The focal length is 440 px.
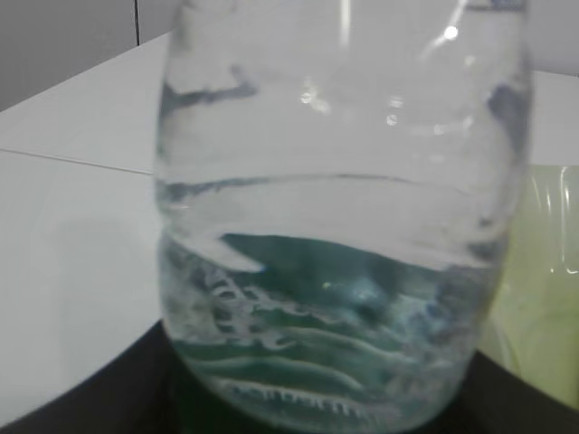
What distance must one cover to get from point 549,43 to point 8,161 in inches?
32.88

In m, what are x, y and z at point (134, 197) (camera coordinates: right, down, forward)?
(-0.089, -0.003, 0.257)

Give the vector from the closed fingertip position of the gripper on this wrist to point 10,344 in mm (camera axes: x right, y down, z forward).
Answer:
(-101, 18, 37)

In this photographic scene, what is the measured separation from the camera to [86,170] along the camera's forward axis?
0.915 ft

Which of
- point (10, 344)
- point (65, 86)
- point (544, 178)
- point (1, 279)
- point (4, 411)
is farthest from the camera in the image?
point (65, 86)

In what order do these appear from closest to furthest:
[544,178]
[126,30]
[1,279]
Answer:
[1,279], [544,178], [126,30]

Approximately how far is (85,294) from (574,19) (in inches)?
34.24

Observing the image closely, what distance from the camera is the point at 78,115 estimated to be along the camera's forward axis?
0.35 metres

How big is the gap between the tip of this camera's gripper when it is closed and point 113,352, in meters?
0.08

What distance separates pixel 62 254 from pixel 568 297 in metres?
0.23

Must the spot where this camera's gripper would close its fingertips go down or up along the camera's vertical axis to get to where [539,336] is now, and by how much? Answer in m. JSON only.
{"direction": "down", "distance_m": 0.025}

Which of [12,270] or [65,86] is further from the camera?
[65,86]

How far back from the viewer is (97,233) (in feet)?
0.73

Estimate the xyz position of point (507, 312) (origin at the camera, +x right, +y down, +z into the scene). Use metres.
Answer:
(0.097, 0.049, 0.199)

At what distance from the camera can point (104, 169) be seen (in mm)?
282

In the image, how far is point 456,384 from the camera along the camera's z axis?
2.98 inches

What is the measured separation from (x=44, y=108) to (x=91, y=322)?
0.26 metres

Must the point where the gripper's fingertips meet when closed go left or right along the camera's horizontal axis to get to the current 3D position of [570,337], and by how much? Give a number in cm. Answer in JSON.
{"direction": "right", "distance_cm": 11.8}

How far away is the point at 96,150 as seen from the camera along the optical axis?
305mm

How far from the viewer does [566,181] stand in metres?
0.24

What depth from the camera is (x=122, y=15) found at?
81.9cm

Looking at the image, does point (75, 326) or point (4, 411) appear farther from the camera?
point (75, 326)

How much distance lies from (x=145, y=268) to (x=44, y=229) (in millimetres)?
59

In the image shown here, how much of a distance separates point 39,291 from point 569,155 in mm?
420

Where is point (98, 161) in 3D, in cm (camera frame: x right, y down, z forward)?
(-12.4, -2.7, 29.1)

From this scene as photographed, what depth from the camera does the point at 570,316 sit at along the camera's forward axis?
0.20 meters

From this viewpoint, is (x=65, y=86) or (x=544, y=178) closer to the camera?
(x=544, y=178)
